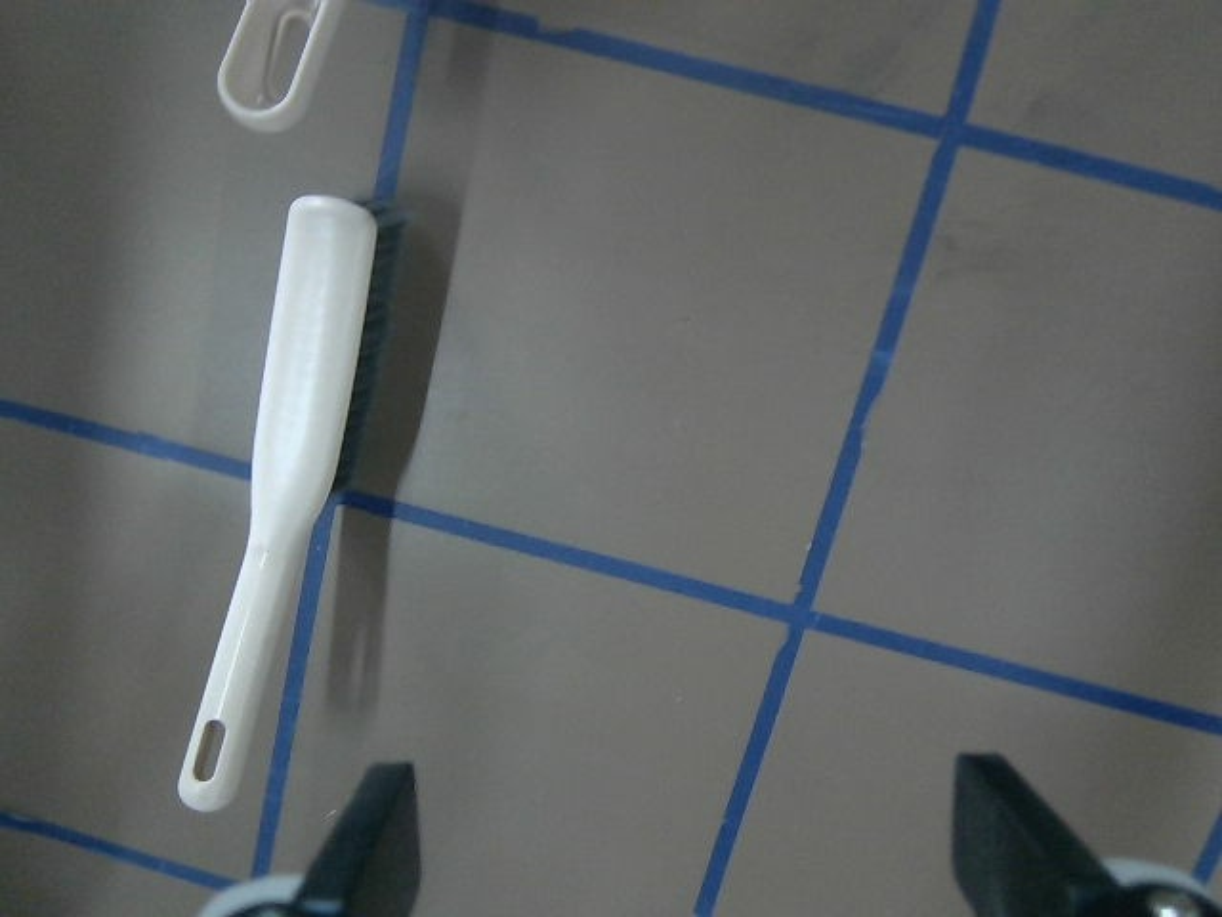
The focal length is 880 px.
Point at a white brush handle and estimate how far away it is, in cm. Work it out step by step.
Location: (329, 234)
Endpoints: (222, 806), (340, 200)
Apparent size = √((340 - 222)² + (806 - 200)²) = 617 px
Actual size ≈ 26.9 cm
Depth = focal length · actual size / apparent size = 880 · 26.9 / 617 = 38.4 cm
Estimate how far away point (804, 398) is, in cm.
41.8
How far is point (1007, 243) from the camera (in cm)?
39.7
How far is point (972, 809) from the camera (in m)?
0.14
